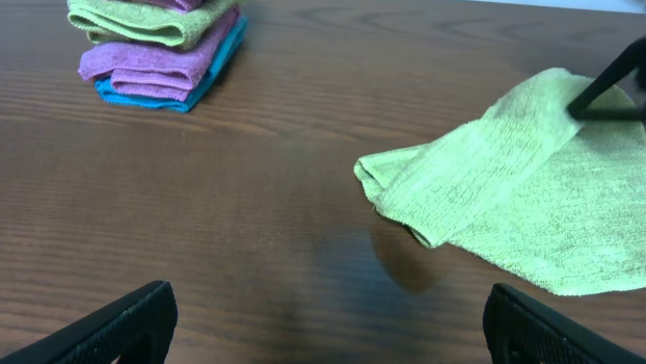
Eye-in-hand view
Looking at this photo, is the surface at <344, 349> or the surface at <216, 213> farther from where the picture was taken? Answer: the surface at <216, 213>
If I drew a straight line from the surface at <481, 180> to the surface at <588, 282>, how long would it be? Round it. Answer: 10 cm
Which is nearest the camera out of the surface at <493, 248> and the surface at <512, 120>? Answer: the surface at <493, 248>
In this picture, how far from the camera is the surface at <387, 161>? Round it. Answer: 28 cm
depth of the surface at <481, 180>
Round it. Answer: 27 cm
